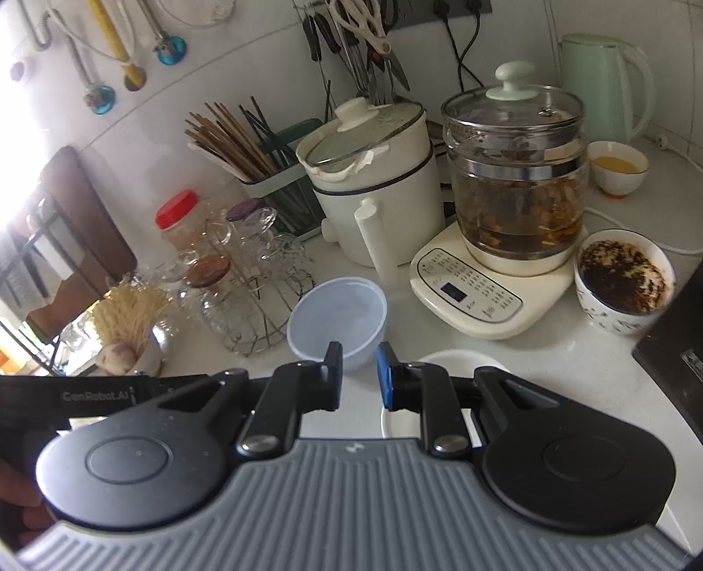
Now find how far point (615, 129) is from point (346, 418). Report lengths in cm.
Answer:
64 cm
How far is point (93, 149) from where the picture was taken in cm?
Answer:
43 cm
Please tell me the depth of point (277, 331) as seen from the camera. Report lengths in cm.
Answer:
43 cm
